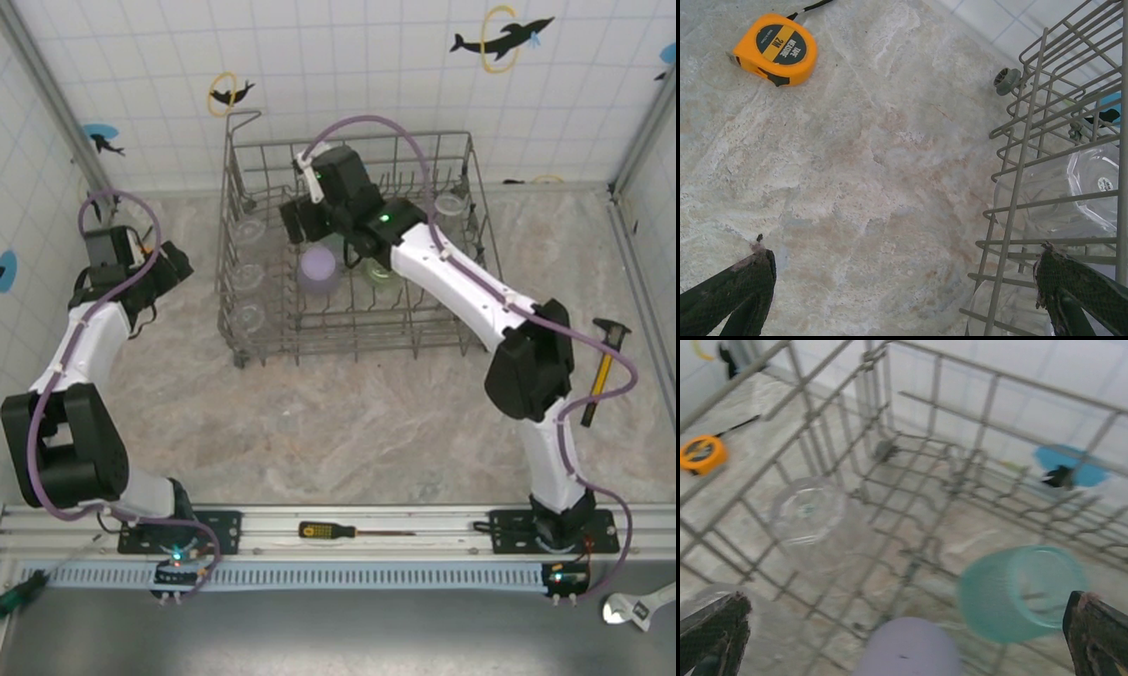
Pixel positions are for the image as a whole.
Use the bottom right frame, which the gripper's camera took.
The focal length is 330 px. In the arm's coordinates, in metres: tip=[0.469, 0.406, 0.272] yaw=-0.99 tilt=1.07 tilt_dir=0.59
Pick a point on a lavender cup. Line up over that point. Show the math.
Lavender cup: at (907, 657)
Where the gripper would land: (906, 667)
Error right in the picture ≈ 0.001 m
Error up in the picture ≈ 0.007 m
Picture right, in the arm's axes = (cos(yaw), sin(yaw)) = (cos(-0.99), sin(-0.99)) = (0.549, -0.836)
Picture up, in the arm's axes = (-sin(yaw), cos(yaw)) = (0.836, 0.549)
Move = error right × picture right + error up × picture up = 0.001 × (0.549, -0.836) + 0.007 × (0.836, 0.549) = (0.006, 0.003) m
New position = tip + move = (0.469, 0.406) + (0.006, 0.003) = (0.475, 0.409) m
Length of the move = √(0.006² + 0.003²) = 0.007 m
Lined up before the move (within 0.02 m)? 0.007 < 0.02, so yes
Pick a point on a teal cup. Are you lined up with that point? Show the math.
Teal cup: at (1020, 592)
Where the gripper would land: (906, 667)
Error right in the picture ≈ 0.075 m
Error up in the picture ≈ 0.043 m
Picture right, in the arm's axes = (cos(yaw), sin(yaw)) = (cos(-0.99), sin(-0.99)) = (0.549, -0.836)
Picture up, in the arm's axes = (-sin(yaw), cos(yaw)) = (0.836, 0.549)
Move = error right × picture right + error up × picture up = 0.075 × (0.549, -0.836) + 0.043 × (0.836, 0.549) = (0.077, -0.039) m
New position = tip + move = (0.469, 0.406) + (0.077, -0.039) = (0.546, 0.367) m
Length of the move = √(0.077² + (-0.039)²) = 0.086 m
Lined up (within 0.02 m)? 0.086 ≥ 0.02, so no
